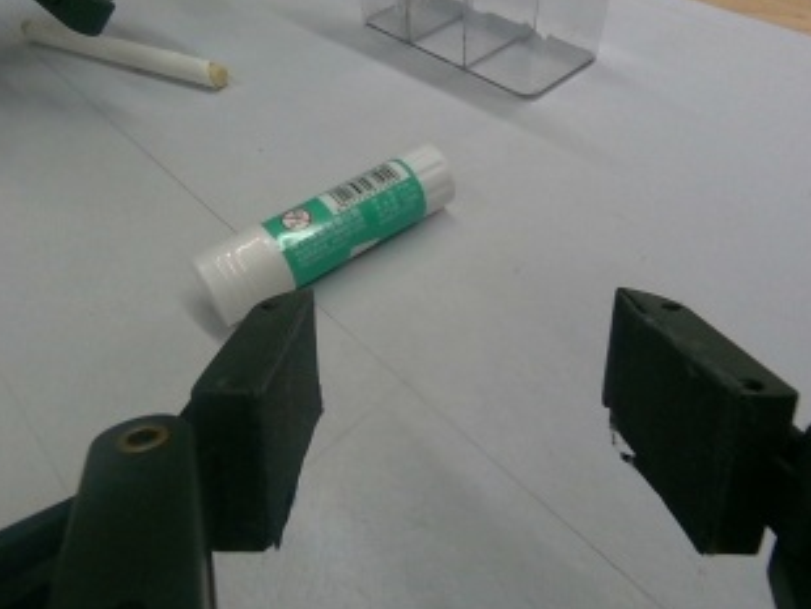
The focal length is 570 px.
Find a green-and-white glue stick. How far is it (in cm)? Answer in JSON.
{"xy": [330, 223], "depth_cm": 19.1}
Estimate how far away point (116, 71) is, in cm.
30.9
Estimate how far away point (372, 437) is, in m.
0.17
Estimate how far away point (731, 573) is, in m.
0.14
